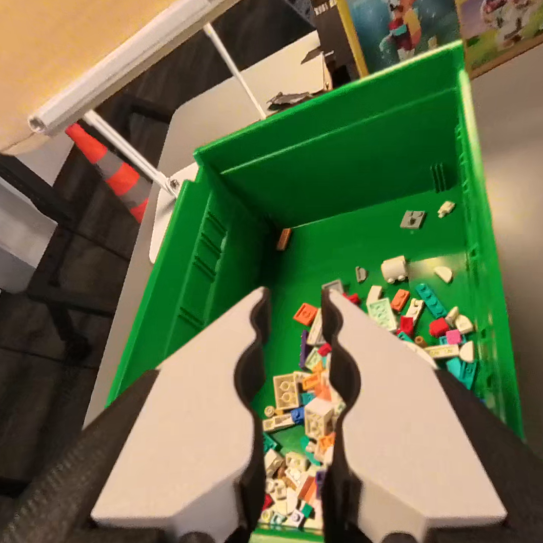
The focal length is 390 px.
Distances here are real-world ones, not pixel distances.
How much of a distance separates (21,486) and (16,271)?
2.146m

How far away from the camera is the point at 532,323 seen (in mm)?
229

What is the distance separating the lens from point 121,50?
14.64 inches

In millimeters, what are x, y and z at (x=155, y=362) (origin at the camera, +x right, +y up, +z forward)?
(-75, -64, 261)

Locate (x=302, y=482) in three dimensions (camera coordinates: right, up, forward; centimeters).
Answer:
(2.1, -13.8, 23.3)

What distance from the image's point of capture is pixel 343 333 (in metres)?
0.106

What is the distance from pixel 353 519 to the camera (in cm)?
6.7

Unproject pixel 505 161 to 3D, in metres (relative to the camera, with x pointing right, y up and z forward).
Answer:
(0.188, 0.082, 0.315)

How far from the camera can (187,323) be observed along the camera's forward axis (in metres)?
0.292

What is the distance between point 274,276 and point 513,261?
0.195 metres

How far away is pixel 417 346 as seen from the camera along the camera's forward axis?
0.240 m

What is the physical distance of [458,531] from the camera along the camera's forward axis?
0.177 feet

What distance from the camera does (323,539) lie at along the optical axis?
19.3cm

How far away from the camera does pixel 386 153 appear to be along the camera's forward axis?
31.8cm
